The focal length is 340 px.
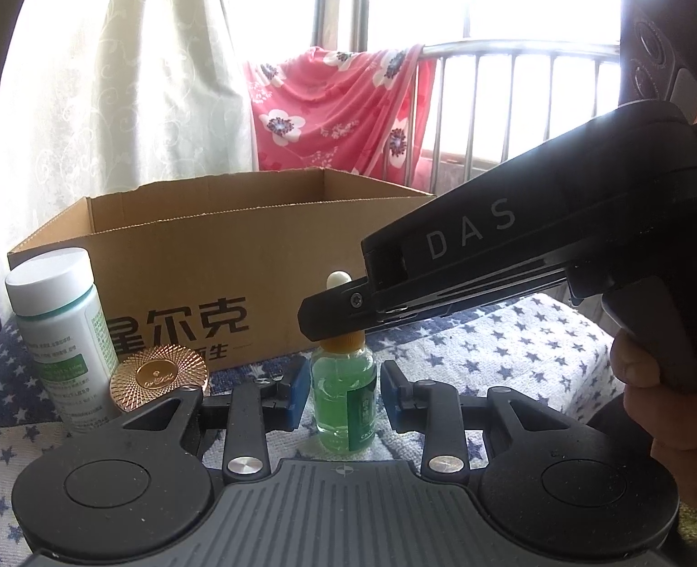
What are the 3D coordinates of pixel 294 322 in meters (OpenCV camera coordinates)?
(-0.035, 0.025, 0.219)

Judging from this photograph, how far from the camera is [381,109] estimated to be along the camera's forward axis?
117.2 cm

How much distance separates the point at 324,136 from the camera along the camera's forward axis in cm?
129.8

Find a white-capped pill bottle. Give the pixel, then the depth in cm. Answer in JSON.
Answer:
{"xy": [60, 333], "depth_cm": 10.4}

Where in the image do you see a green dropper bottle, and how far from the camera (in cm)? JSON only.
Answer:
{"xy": [344, 397], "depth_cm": 12.3}

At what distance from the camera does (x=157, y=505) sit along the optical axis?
43 millimetres

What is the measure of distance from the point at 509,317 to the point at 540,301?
0.226 feet

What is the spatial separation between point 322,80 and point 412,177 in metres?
0.627

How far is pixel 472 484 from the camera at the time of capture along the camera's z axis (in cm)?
5.7

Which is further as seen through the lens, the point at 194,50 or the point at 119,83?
the point at 194,50

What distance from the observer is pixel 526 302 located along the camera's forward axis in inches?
12.40

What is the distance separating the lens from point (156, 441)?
2.42 inches

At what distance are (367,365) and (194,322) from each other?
0.373ft

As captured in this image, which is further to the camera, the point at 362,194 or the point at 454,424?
the point at 362,194

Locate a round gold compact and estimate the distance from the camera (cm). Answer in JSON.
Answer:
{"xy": [160, 379], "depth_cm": 13.6}

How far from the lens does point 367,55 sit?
1201 millimetres

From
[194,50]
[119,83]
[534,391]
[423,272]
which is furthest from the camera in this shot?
[194,50]

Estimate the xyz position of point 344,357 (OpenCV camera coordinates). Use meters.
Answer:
(-0.001, 0.026, 0.120)

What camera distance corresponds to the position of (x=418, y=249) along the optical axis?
2.74 inches

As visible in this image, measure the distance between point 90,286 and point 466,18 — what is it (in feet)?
4.860
